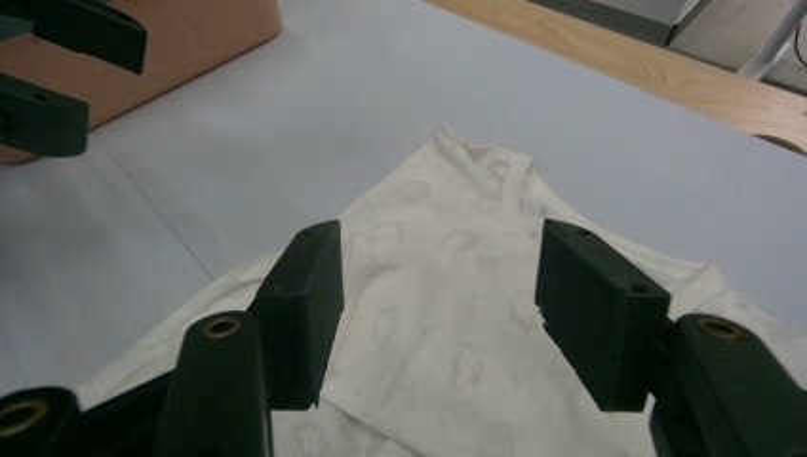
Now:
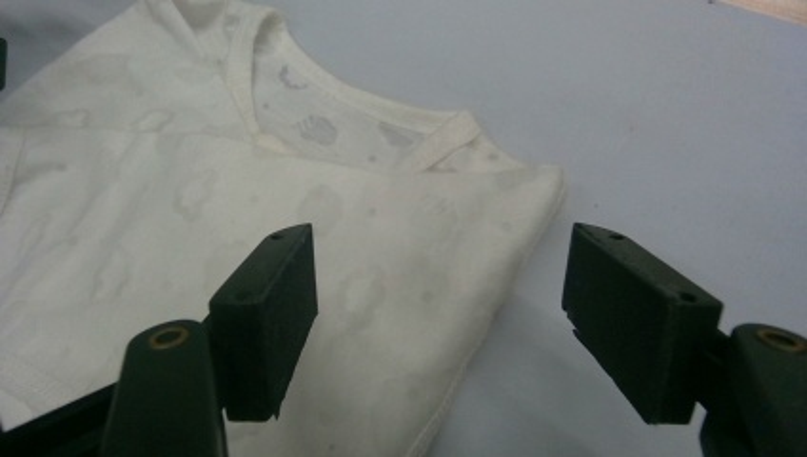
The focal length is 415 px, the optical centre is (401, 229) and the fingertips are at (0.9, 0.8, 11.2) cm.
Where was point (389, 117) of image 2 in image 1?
[641, 258]
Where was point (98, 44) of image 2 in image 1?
[406, 173]
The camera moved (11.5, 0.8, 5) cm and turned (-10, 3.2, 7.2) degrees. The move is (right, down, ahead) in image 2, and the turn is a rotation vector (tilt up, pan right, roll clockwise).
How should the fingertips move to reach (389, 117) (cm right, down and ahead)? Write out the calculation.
Match in image 1: (641, 258)
Lens distortion: small
Corrected for the turn = (641, 258) rotated by (10, -3.2, -7.2) degrees = (610, 157)
Disparity in x = 610 − 389 = 221 px
Pixels from centre = 610 − 401 = 209 px
Depth = (focal length × move right − pixels from centre × move ahead) / disparity = (415 × 11.5 − 209 × 5) / 221 = (4772.5 − 1045) / 221 = 3727.5 / 221 = 16.9 cm
Right of the camera = (x − centre x) × depth / focal length = (389 − 401) × 16.9 / 415 = -0.5 cm
Down from the camera = (y − centre y) × depth / focal length = (117 − 229) × 16.9 / 415 = -4.6 cm
From the fingertips = (right, down, depth) − fingertips = (-0.5, -4.6, 16.9) − (0.9, 0.8, 11.2) = (-1.4, -5.4, 5.7) cm
Is that point where the fingertips would close? no
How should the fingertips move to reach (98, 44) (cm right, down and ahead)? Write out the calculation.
Match in image 1: (406, 173)
Lens distortion: small
Corrected for the turn = (406, 173) rotated by (10, -3.2, -7.2) degrees = (371, 98)
Disparity in x = 371 − 98 = 273 px
Pixels from centre = 371 − 401 = -30 px
Depth = (focal length × move right − pixels from centre × move ahead) / disparity = (415 × 11.5 − (-30) × 5) / 273 = (4772.5 − (-150)) / 273 = 4922.5 / 273 = 18.0 cm
Right of the camera ≈ -13.3 cm
Down from the camera ≈ -8.1 cm
From the fingertips = (right, down, depth) − fingertips = (-13.3, -8.1, 18.0) − (0.9, 0.8, 11.2) = (-14.2, -8.9, 6.8) cm
Is that point where the fingertips would close? no
